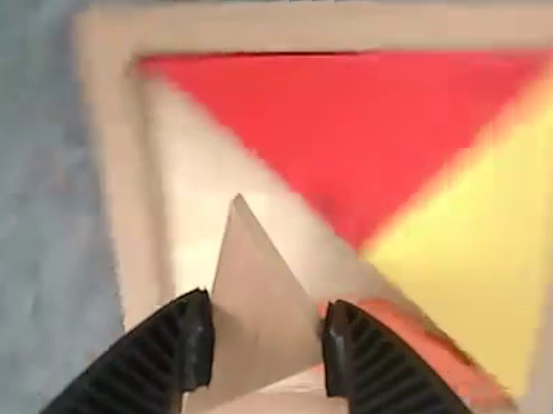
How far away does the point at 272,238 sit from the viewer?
0.164 metres

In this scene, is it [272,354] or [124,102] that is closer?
[272,354]

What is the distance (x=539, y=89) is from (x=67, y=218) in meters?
0.120

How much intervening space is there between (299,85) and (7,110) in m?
0.069

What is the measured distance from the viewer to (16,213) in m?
0.164

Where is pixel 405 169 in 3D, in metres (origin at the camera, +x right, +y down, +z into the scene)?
(0.031, -0.009, 0.151)

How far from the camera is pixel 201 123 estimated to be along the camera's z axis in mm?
150

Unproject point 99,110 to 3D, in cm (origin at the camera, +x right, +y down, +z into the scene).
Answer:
(-4.0, -2.2, 14.6)

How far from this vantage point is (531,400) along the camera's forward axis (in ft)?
0.592

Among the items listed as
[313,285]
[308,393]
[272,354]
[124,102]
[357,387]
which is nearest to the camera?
[357,387]

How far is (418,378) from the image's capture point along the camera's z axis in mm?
99

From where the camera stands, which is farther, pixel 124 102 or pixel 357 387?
pixel 124 102

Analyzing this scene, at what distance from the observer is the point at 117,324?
0.179 meters

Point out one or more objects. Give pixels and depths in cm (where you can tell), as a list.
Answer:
- red triangle (347, 133): 14.7 cm
- pale triangle (248, 286)
- yellow triangle (487, 242): 15.9 cm

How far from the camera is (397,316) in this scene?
0.170 meters

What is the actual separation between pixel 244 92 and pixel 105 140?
0.034 metres

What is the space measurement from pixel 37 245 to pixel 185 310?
6.8 centimetres

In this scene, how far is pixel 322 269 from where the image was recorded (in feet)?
0.548
